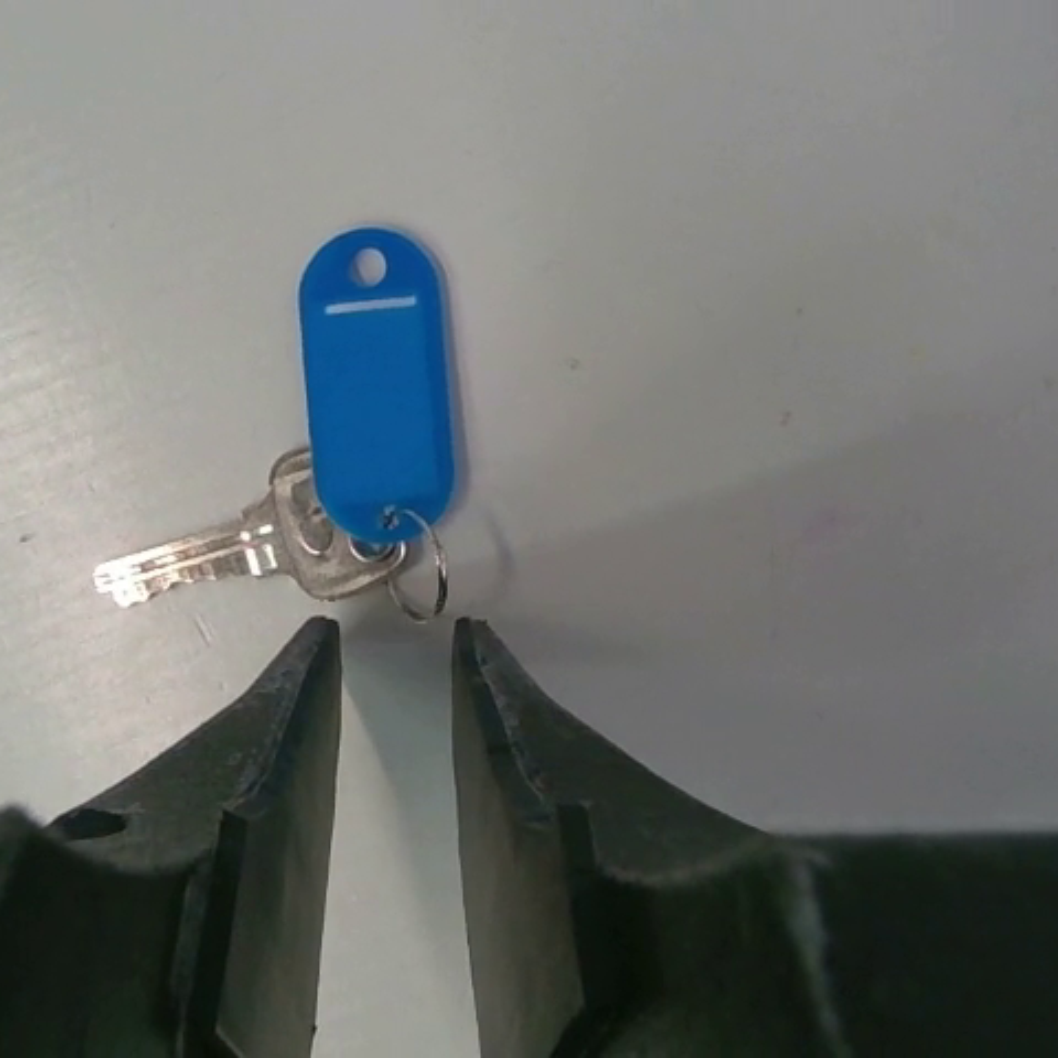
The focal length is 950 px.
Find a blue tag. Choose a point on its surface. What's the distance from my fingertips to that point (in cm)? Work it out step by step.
Where the fingertips would meet: pixel (392, 639), depth ~ 14.9 cm
Blue tag: pixel (373, 331), depth ~ 14.9 cm
Ahead = object depth - fingertip depth = 14.9 - 14.9 = 0.0 cm
Right of the fingertips ~ -0.3 cm
Down from the fingertips ~ -4.8 cm
Total distance = sqrt(ahead**2 + right**2 + down**2) = sqrt(0.0**2 + (-0.3)**2 + (-4.8)**2) = 4.8 cm
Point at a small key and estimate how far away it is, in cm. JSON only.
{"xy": [283, 538], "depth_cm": 15.6}
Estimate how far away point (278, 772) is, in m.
0.09
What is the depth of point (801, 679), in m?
0.15
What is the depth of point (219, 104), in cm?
15.1
